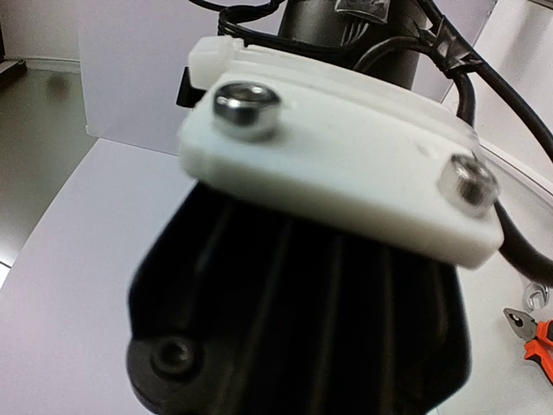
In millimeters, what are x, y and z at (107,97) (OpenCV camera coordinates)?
(-479, -314, 752)

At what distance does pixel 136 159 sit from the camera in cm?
83.7

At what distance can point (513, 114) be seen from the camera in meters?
0.365

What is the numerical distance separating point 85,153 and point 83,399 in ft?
2.355

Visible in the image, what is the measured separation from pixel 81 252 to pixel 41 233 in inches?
5.46

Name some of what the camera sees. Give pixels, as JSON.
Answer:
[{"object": "white plate", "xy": [346, 173]}]

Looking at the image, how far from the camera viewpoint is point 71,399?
385mm

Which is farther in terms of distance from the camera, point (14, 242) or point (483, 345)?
point (14, 242)

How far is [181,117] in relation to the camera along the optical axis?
78.1 cm

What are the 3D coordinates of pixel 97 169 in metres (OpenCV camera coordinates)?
(-0.509, -0.097, 0.773)

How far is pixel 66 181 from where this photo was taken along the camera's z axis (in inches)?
28.23

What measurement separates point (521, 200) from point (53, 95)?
5.107 ft

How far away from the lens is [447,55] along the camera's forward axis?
3.13 inches

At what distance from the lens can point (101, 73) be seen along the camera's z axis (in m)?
0.698

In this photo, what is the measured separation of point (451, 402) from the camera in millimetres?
337

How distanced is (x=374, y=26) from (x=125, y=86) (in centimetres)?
82.3

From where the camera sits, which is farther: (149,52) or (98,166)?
(98,166)

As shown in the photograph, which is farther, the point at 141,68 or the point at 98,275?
the point at 141,68
